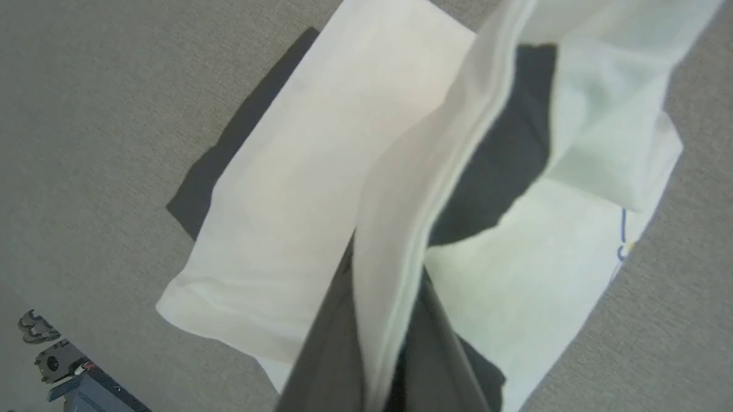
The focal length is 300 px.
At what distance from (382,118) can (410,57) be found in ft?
0.12

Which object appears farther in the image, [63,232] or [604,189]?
[63,232]

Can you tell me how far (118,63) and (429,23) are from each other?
191 mm

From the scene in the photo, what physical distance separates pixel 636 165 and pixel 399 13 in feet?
0.47

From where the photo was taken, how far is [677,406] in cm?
14.0

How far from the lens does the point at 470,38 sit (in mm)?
158

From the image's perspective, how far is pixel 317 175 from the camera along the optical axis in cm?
16.2

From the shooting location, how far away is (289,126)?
0.16 metres

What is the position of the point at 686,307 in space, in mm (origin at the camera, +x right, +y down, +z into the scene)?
(158, 50, 141)

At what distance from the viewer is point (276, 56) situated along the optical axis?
16.9cm

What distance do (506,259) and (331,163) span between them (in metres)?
0.10

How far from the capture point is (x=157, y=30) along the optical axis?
0.18 meters

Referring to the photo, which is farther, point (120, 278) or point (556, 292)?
point (120, 278)

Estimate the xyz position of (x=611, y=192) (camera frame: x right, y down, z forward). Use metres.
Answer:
(0.121, -0.006, 0.145)

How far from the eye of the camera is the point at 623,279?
0.476ft

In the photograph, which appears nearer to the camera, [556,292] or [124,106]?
[556,292]

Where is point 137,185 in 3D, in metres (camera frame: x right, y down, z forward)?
(-0.137, -0.012, 0.179)

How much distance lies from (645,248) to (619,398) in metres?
0.07

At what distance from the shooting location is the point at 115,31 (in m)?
0.18

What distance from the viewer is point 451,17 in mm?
159
